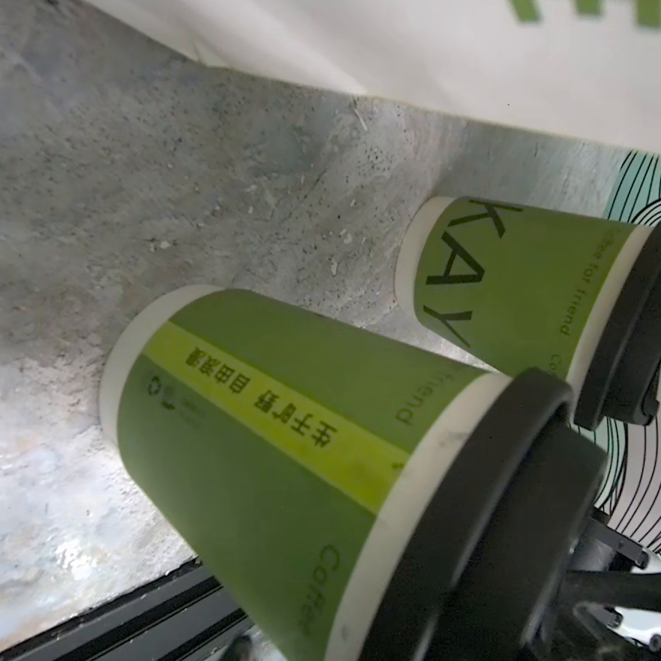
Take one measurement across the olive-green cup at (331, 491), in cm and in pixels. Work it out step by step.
Real span ~ 7.4 cm
Edges: (218, 579), (488, 372)
Apparent span = sqrt((488 - 218)**2 + (579 - 372)**2) = 340 px
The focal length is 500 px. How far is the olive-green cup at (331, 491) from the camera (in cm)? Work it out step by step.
Distance from the camera = focal length * real span / apparent span = 500 * 7.4 / 340 = 10.9 cm
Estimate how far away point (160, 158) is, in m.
0.129
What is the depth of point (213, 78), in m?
0.133
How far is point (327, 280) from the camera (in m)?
0.204
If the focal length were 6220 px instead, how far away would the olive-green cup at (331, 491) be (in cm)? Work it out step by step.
Distance from the camera = focal length * real span / apparent span = 6220 * 7.4 / 340 = 135.4 cm
